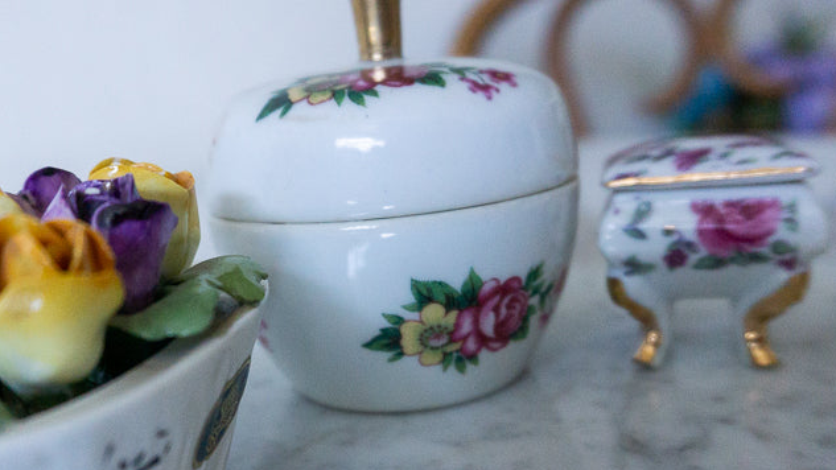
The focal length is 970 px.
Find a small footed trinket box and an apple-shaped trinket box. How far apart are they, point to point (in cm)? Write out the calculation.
Small footed trinket box: pixel (709, 233), depth ≈ 24.3 cm
Apple-shaped trinket box: pixel (400, 215), depth ≈ 22.0 cm
Difference across the image ≈ 7.8 cm
Depth difference = 24.3 − 22.0 = 2.3 cm
Distance = √(difference across the image² + depth difference²) = √(7.8² + 2.3²) = 8.1 cm
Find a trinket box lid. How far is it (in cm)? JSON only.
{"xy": [388, 132], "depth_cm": 21.6}
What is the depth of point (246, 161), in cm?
23.0
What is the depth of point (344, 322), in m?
0.232
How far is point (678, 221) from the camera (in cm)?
24.4
